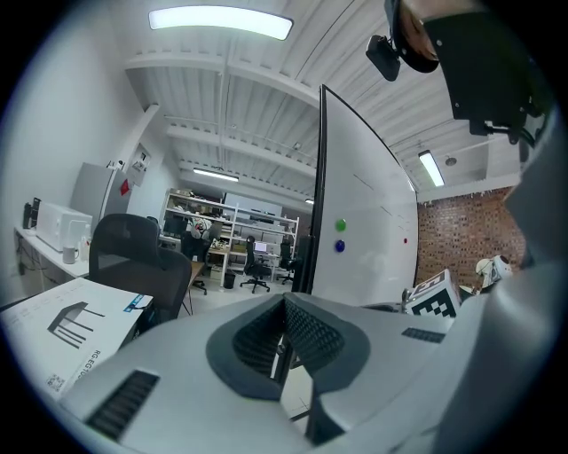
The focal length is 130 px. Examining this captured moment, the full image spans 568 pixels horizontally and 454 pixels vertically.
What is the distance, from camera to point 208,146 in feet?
8.895

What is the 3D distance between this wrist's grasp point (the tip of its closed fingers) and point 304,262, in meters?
0.160

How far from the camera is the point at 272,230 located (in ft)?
14.444

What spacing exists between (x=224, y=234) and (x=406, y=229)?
3925 mm

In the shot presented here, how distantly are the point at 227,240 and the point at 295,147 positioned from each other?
10.232 feet

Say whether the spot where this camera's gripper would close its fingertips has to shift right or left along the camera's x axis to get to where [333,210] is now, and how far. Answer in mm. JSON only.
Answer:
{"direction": "right", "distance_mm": 113}

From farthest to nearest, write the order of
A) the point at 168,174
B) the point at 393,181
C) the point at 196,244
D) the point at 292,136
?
the point at 168,174 > the point at 292,136 > the point at 196,244 > the point at 393,181

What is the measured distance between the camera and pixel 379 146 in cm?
53.3

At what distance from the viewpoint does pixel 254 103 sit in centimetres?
157.2

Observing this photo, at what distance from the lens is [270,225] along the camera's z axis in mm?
4456

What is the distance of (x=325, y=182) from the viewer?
312mm

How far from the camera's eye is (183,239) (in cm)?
185.1

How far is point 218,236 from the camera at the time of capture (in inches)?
134.48

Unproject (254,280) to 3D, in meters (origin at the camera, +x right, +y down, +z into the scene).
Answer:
(-0.733, 1.331, 3.090)

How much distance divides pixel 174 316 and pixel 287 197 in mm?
4493

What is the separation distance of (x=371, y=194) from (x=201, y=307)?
8.133ft

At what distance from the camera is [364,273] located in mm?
377

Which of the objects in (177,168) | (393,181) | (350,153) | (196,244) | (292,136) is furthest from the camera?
(177,168)

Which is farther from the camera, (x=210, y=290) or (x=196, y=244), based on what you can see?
(x=210, y=290)

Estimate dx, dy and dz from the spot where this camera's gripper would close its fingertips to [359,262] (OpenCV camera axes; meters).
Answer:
(0.219, 0.057, 0.254)

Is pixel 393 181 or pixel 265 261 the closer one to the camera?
pixel 393 181

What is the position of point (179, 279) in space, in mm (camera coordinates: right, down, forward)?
(-423, 217, 440)

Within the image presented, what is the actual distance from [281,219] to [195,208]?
2.793 meters

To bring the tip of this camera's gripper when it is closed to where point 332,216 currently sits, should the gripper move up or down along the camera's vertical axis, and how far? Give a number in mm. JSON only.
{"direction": "up", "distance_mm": 77}

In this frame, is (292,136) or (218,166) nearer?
(292,136)

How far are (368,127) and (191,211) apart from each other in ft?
15.197

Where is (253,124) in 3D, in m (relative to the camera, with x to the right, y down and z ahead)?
(-0.552, -1.825, 2.022)
